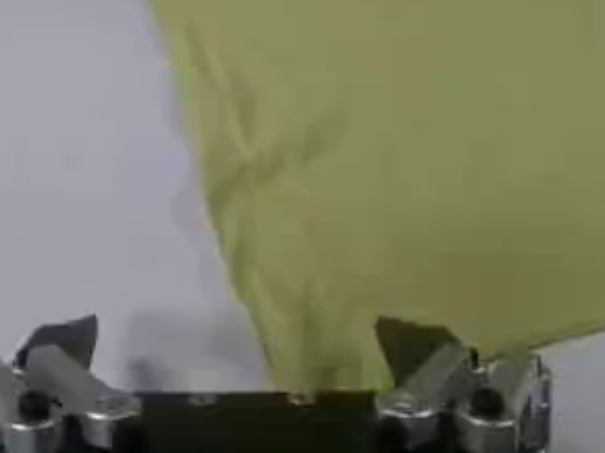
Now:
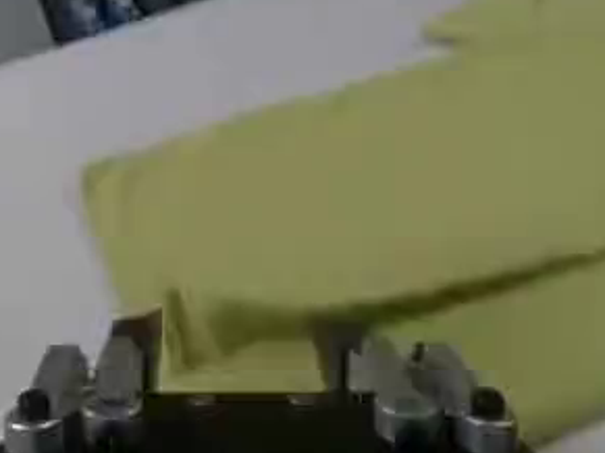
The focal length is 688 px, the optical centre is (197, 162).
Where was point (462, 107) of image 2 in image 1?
[593, 27]
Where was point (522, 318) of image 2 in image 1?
out of view
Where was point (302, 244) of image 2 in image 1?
[390, 142]
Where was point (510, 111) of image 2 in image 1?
out of view
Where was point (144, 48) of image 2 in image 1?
out of view
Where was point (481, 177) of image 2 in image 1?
out of view
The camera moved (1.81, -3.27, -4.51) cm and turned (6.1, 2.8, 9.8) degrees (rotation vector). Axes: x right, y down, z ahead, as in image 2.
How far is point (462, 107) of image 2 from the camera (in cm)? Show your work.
In image 1: (593, 27)
Lens distortion: small
Corrected for the turn = (593, 27) rotated by (-6.1, -2.8, -9.8) degrees = (521, 45)
Parallax in y = 45 - 107 = -62 px
Pixels from centre = 45 - 162 = -117 px
Depth = (focal length · move down - pixels from centre · move ahead) / parallax = (688 · (-3.27) - (-117) · (-4.51)) / (-62) = (-2249.76 - 527.67) / (-62) = -2777.43 / (-62) = 44.8 cm
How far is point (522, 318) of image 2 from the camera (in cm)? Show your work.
In image 1: out of view, so can't triangulate
Depth by eye ≈ 29.8 cm
